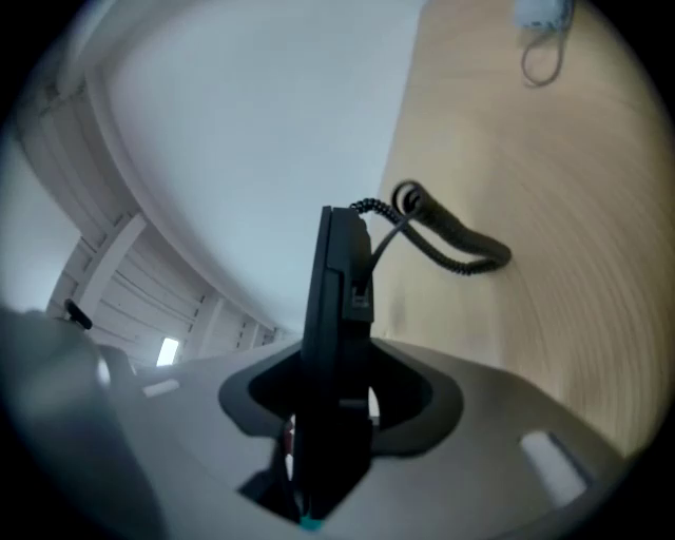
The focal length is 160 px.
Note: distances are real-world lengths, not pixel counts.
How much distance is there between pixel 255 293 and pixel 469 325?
2.41m

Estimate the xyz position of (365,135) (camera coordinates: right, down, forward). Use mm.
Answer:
(101, -513, 526)

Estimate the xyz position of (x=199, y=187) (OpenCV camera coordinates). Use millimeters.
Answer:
(-875, -485, 745)

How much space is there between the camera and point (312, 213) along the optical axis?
0.89 m

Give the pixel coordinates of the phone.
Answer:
[341, 316]

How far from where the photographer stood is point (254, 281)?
1.76 metres

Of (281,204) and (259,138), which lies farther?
(281,204)

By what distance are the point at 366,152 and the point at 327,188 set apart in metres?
0.26

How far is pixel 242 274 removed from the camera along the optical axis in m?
1.65

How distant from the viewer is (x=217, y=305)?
196.7 centimetres

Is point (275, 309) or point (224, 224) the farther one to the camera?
point (275, 309)

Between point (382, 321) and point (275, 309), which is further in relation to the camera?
point (275, 309)

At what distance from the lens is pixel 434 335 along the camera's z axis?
0.604 feet

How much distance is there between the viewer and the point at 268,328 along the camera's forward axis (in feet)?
12.61

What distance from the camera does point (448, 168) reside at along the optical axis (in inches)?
7.48

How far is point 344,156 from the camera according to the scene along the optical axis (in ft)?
2.00

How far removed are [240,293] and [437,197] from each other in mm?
2619

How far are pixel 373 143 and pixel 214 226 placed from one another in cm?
121.2
